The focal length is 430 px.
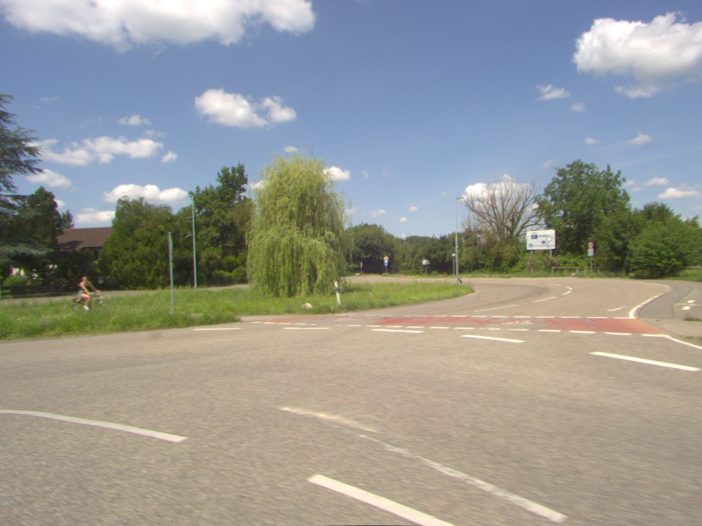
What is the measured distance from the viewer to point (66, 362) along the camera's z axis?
836cm

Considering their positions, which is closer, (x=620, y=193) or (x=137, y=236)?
(x=137, y=236)

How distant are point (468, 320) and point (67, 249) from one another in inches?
1840

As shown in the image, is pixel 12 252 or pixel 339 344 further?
pixel 12 252

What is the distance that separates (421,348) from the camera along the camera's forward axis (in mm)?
8313

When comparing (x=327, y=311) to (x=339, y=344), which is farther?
(x=327, y=311)

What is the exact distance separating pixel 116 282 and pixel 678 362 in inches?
1823

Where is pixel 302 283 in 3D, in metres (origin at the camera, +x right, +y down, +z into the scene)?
(-3.02, 1.23, 27.13)

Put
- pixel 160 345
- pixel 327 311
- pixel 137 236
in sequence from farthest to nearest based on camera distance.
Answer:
pixel 137 236 > pixel 327 311 > pixel 160 345

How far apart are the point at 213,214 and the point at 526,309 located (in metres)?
50.9

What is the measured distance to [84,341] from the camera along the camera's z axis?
11793 millimetres

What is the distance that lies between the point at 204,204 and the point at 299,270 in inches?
1401

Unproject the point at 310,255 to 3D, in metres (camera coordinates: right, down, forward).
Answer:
(-2.58, -0.46, 27.84)

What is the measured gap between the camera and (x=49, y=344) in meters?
11.4

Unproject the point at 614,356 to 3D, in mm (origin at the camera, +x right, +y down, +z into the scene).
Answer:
(4401, 1500, 6956)

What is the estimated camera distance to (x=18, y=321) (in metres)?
13.5

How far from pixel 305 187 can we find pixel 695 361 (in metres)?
23.1

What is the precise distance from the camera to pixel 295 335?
11063 mm

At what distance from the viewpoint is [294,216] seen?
92.0 feet

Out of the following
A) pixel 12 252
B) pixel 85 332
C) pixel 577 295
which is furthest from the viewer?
pixel 12 252

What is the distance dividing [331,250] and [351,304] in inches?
373

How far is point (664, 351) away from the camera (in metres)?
7.34

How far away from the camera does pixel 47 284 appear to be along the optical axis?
37467mm
